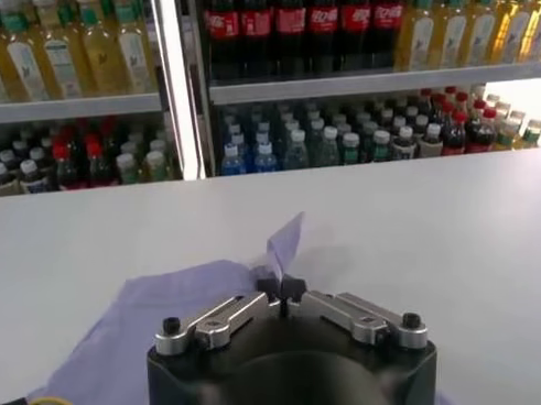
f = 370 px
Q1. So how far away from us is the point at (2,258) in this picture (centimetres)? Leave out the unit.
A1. 25.3

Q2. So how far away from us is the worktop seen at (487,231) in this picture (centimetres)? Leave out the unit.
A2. 26.3

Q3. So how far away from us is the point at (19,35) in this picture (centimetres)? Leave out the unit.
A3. 71.8

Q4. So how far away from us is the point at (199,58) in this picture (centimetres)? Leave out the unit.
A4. 73.4

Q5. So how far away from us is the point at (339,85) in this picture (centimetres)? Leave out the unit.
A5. 82.1

